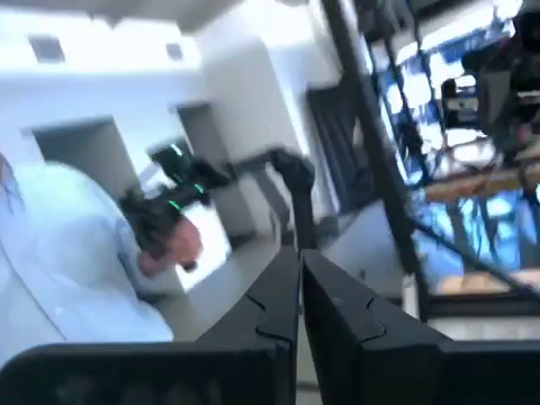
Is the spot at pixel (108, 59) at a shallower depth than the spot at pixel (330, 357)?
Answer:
no
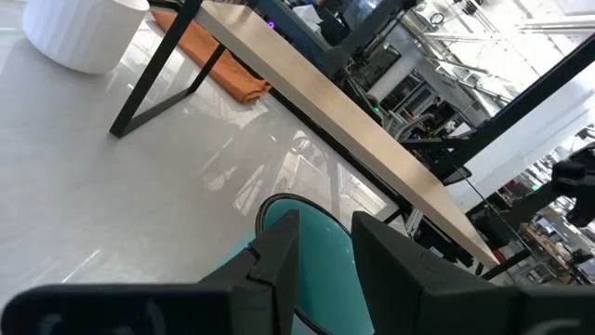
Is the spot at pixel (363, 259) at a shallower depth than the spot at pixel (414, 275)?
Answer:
no
